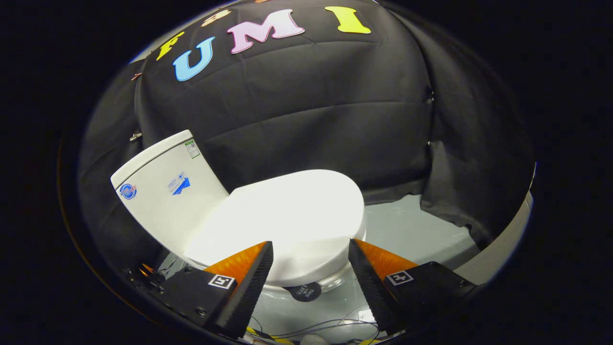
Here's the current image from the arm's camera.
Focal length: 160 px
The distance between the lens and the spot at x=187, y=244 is 12.3in.
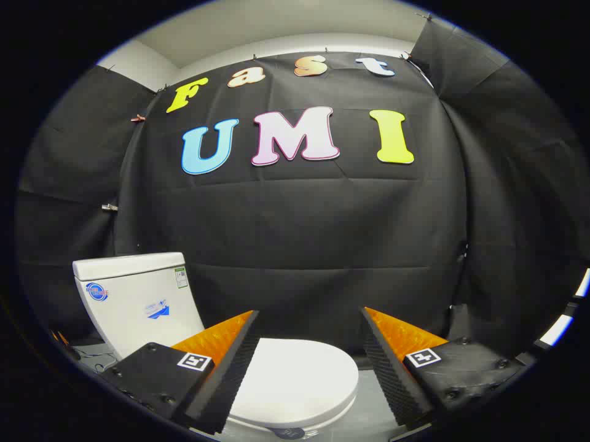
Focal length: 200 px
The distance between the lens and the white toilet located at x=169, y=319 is 16.2in.
